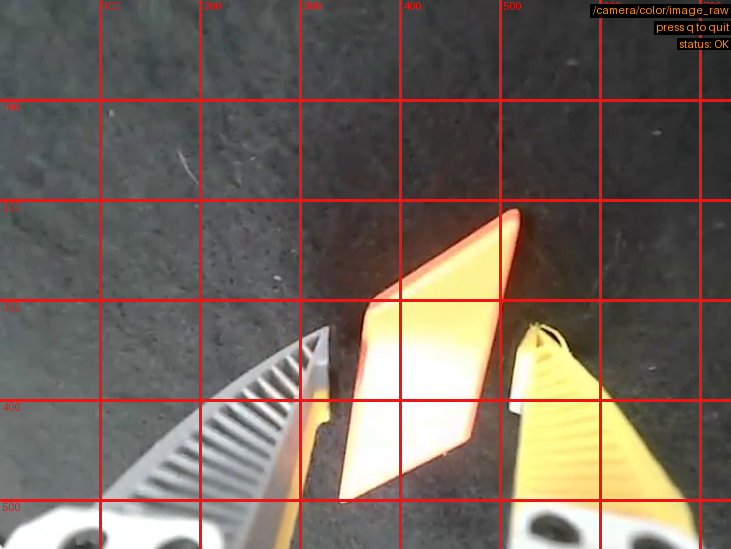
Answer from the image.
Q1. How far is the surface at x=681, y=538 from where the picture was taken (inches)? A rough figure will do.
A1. 3 inches.

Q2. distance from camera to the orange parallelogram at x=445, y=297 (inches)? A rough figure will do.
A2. 5 inches.

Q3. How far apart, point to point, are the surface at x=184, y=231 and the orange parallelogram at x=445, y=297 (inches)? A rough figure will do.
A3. 2 inches.

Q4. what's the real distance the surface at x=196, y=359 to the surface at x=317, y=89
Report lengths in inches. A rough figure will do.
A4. 3 inches.

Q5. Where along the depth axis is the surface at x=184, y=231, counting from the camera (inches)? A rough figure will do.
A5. 5 inches.

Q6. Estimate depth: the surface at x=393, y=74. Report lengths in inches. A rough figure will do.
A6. 4 inches.

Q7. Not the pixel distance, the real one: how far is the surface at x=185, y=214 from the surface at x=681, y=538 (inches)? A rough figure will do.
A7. 4 inches.

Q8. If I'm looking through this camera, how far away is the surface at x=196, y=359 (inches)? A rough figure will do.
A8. 5 inches.

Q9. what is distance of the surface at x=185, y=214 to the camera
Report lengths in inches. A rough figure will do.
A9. 5 inches.

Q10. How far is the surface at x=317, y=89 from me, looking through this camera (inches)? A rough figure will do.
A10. 4 inches.

